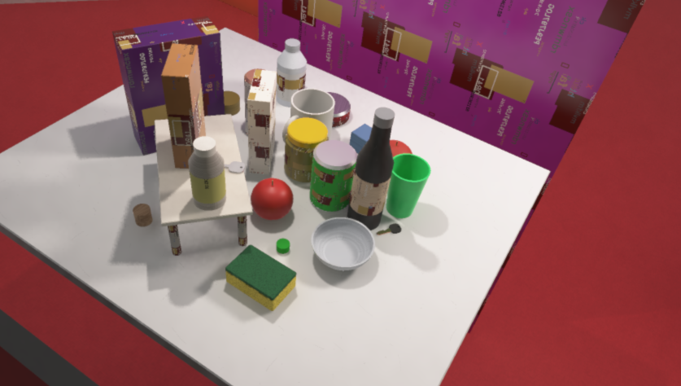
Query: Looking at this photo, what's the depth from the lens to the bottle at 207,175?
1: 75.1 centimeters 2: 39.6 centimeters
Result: 1
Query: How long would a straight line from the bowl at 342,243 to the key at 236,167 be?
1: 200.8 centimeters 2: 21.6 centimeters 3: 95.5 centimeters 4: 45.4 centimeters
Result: 2
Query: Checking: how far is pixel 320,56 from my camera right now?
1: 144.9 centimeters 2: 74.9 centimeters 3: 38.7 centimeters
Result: 1
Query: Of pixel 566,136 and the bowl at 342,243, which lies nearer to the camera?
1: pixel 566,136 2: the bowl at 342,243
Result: 2
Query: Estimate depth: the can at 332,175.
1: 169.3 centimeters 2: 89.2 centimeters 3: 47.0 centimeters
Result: 2
